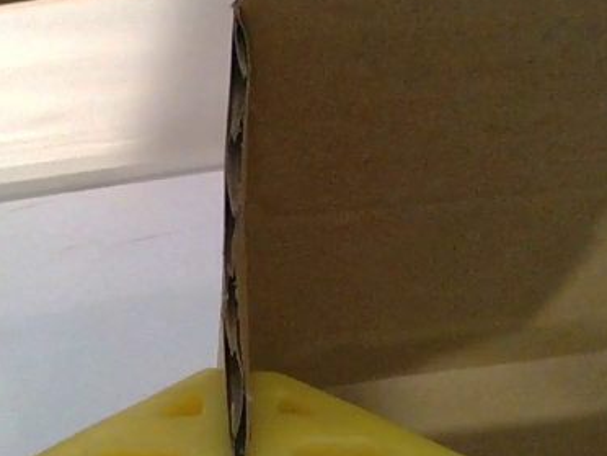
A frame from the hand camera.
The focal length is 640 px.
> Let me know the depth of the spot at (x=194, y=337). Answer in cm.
Its depth is about 29.9 cm.
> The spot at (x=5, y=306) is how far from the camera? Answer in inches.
Looks like 12.3 in.
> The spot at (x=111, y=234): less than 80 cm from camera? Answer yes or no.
Yes
